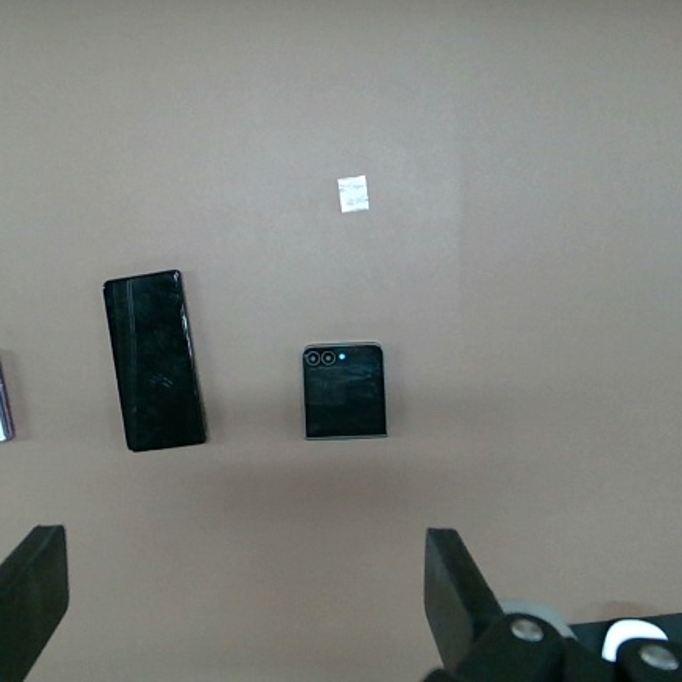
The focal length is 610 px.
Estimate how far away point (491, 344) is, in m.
0.53
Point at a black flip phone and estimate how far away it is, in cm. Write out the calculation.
Location: (146, 304)
Opposite edges: (140, 276), (168, 446)
Size in the image = sqrt((168 - 140)**2 + (446 - 276)**2) = 172 px
Physical size ~ 15.5 cm
Distance = focal length * physical size / size in the image = 610 * 15.5 / 172 = 55.0 cm
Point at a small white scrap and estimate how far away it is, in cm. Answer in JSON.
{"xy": [351, 187], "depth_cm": 53.1}
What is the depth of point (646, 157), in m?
0.51
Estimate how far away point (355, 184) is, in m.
0.53
